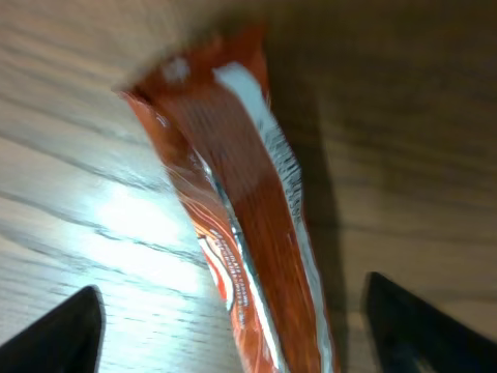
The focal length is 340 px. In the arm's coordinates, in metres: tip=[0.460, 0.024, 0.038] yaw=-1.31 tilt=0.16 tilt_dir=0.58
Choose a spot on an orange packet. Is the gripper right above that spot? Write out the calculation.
Orange packet: pixel (285, 346)
Going straight down, the gripper lands at: (229, 241)
Error right in the picture ~ 0.020 m
Error up in the picture ~ -0.018 m
Picture right, in the arm's axes = (cos(yaw), sin(yaw)) = (cos(-1.31), sin(-1.31)) = (0.258, -0.966)
Picture up, in the arm's axes = (-sin(yaw), cos(yaw)) = (0.966, 0.258)
Move = error right * picture right + error up * picture up = 0.020 * (0.258, -0.966) + (-0.018) * (0.966, 0.258) = (-0.012, -0.024) m
New position = tip + move = (0.460, 0.024) + (-0.012, -0.024) = (0.448, 0.000) m
Length of the move = sqrt((-0.012)**2 + (-0.024)**2) = 0.027 m
Lined up (within 0.02 m)? 0.027 >= 0.02, so no
